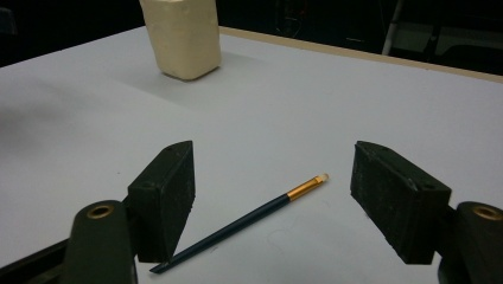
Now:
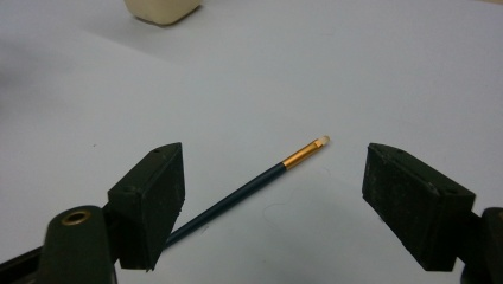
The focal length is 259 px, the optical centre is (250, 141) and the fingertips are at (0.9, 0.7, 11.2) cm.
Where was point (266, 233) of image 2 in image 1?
[270, 255]
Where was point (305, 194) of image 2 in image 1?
[307, 223]
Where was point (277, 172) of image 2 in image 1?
[281, 202]
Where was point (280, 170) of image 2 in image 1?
[284, 201]
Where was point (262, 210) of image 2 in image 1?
[267, 235]
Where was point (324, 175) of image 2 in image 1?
[324, 207]
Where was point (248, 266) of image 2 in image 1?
out of view
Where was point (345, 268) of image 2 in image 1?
out of view
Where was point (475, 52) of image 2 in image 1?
[454, 111]
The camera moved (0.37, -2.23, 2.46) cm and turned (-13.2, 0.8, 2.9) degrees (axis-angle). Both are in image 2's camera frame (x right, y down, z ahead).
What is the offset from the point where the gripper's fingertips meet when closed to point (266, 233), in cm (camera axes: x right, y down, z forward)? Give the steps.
Match in image 1: (270, 255)
Lens distortion: small
Without the rotation = (270, 255) rotated by (13.2, -0.8, -2.9) degrees = (269, 188)
Disparity in y = 188 − 233 = -45 px
Pixels from centre = 188 − 141 = 47 px
Depth = (focal length × move down − pixels from centre × move ahead) / disparity = (259 × (-2.23) − 47 × 2.46) / (-45) = (-577.57 − 115.62) / (-45) = -693.19 / (-45) = 15.4 cm
Right of the camera = (x − centre x) × depth / focal length = (266 − 250) × 15.4 / 259 = 1.0 cm
Down from the camera = (y − centre y) × depth / focal length = (233 − 141) × 15.4 / 259 = 5.5 cm
Offset = (right, down, depth) − fingertips = (1.0, 5.5, 15.4) − (0.9, 0.7, 11.2) = (0.1, 4.8, 4.2) cm
If I closed now, would that point be between the fingertips? no
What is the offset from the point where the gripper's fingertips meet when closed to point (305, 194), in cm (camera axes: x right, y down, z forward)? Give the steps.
Match in image 1: (307, 223)
Lens distortion: small
Without the rotation = (307, 223) rotated by (13.2, -0.8, -2.9) degrees = (303, 158)
Disparity in y = 158 − 194 = -36 px
Pixels from centre = 158 − 141 = 17 px
Depth = (focal length × move down − pixels from centre × move ahead) / disparity = (259 × (-2.23) − 17 × 2.46) / (-36) = (-577.57 − 41.82) / (-36) = -619.39 / (-36) = 17.2 cm
Right of the camera = (x − centre x) × depth / focal length = (305 − 250) × 17.2 / 259 = 3.7 cm
Down from the camera = (y − centre y) × depth / focal length = (194 − 141) × 17.2 / 259 = 3.5 cm
Offset = (right, down, depth) − fingertips = (3.7, 3.5, 17.2) − (0.9, 0.7, 11.2) = (2.8, 2.8, 6.0) cm
If I closed now, would that point be between the fingertips? no
